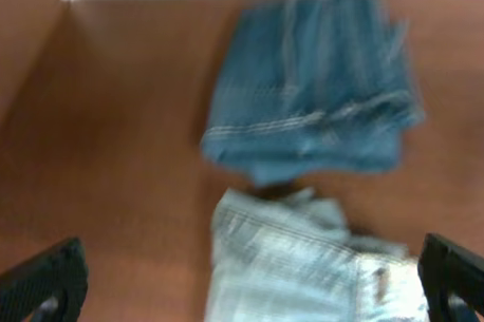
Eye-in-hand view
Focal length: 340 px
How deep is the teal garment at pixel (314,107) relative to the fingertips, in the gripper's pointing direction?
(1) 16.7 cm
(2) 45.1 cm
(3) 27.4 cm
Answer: 3
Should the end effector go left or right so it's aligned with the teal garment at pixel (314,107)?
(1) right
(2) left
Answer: 1
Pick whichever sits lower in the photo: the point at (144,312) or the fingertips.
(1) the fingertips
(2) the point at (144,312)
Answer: 2
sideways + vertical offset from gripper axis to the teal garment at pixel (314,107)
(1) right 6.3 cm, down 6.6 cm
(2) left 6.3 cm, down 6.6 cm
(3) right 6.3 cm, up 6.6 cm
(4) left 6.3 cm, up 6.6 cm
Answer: 1
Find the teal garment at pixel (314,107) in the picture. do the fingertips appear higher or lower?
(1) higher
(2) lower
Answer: 2
